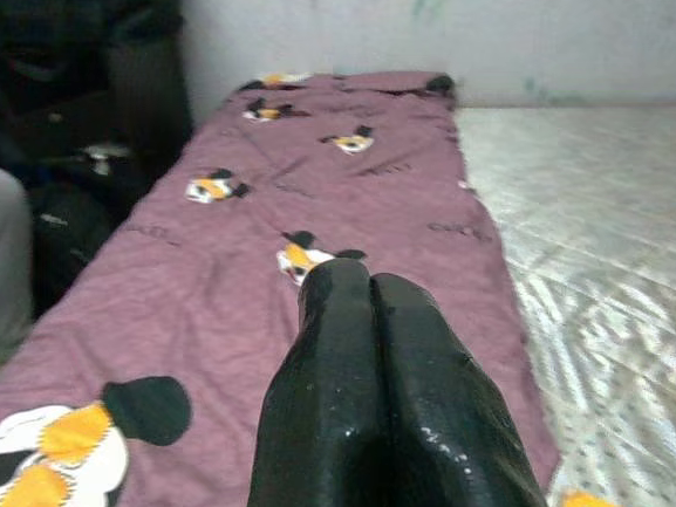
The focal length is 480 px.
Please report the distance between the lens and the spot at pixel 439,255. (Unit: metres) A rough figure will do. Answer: About 0.69 metres.
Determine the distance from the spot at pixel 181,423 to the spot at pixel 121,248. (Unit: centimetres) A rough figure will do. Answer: Roughly 39 centimetres.
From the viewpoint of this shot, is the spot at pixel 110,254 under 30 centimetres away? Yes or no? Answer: no
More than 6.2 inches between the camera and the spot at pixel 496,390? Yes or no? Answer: no
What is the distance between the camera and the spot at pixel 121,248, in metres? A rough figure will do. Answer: Depth: 0.77 metres.
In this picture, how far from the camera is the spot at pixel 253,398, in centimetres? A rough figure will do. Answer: I'd say 50 centimetres.
